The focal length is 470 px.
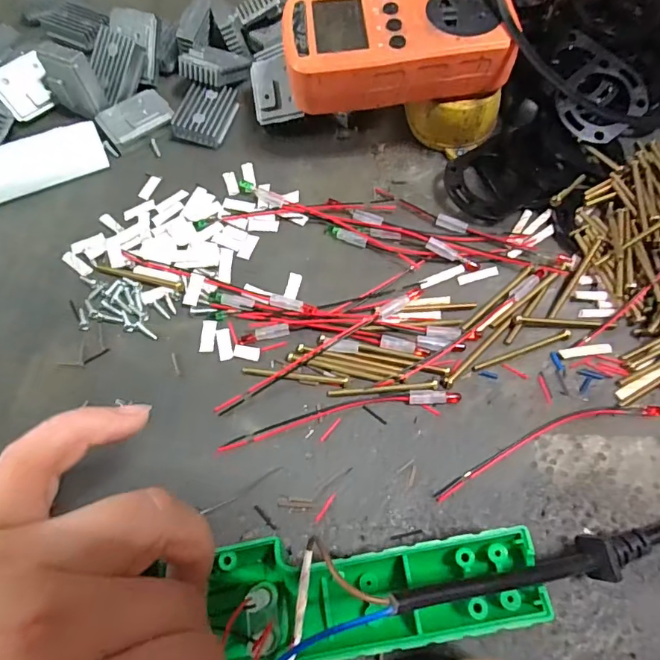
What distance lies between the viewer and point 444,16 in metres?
0.26

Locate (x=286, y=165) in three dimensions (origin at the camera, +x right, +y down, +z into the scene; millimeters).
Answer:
(-29, -110, 315)

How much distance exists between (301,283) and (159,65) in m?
0.21

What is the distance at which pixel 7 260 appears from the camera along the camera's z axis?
0.29m

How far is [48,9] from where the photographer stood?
14.51 inches

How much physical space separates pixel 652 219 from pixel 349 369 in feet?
0.64

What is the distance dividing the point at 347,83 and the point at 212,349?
16.3 centimetres

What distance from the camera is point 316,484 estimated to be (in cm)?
23.2

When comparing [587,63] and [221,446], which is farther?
[587,63]

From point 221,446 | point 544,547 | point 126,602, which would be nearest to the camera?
point 126,602

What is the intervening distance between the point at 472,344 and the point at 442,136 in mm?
136

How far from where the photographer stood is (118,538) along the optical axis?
0.457ft

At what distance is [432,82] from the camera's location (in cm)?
26.1

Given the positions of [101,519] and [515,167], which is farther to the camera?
[515,167]

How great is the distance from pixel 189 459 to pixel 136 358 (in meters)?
0.07

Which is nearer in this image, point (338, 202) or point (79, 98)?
point (338, 202)

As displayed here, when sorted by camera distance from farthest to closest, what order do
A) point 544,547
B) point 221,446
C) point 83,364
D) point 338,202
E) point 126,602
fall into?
point 338,202, point 83,364, point 221,446, point 544,547, point 126,602

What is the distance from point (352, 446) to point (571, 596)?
114mm

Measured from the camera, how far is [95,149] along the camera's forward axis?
1.058 ft

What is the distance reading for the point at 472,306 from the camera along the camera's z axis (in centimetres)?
26.3

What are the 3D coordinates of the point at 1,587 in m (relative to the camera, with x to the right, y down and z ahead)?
(-0.081, 0.064, 0.122)

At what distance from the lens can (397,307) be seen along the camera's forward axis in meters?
0.26

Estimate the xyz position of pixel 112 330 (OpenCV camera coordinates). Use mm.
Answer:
(-121, 0, 269)
